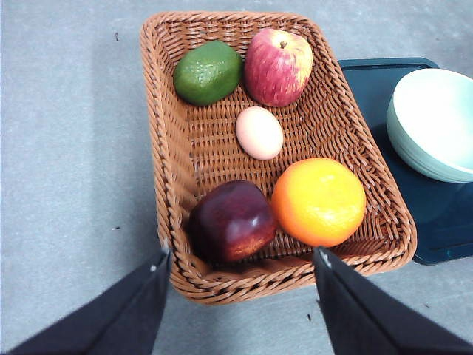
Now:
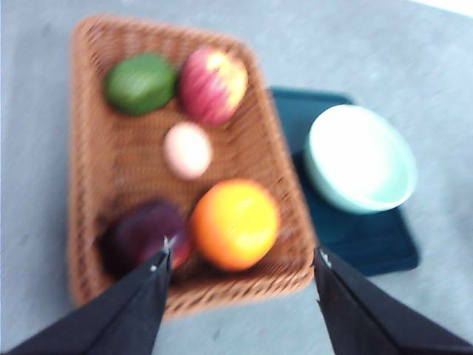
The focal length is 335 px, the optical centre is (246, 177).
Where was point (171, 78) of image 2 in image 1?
[237, 64]
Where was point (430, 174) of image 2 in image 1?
out of view
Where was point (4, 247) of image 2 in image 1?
[100, 238]
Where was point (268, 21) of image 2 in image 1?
out of view
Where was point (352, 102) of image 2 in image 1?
[434, 66]
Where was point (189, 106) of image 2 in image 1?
[257, 90]
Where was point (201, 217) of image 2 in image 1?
[281, 197]
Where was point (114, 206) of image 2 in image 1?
[195, 194]
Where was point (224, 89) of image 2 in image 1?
[291, 65]
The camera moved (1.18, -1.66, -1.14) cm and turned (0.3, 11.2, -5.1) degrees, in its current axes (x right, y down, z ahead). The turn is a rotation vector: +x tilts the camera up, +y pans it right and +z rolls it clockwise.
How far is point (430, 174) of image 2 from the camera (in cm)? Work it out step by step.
Same point in image 1: out of view, so can't triangulate
Depth ~ 52.3 cm
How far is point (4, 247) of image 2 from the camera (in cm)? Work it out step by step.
Same point in image 1: (100, 238)
Lens distortion: small
With the camera's turn undone = (100, 238) rotated by (-0.3, -11.2, 5.1) degrees = (8, 229)
Disparity in y = 229 - 247 = -18 px
Pixels from centre = 229 - 177 = 52 px
Depth = (focal length * move down - pixels from centre * move ahead) / disparity = (335 * (-1.66) - 52 * (-1.14)) / (-18) = (-556.1 - (-59.28)) / (-18) = -496.82 / (-18) = 27.6 cm
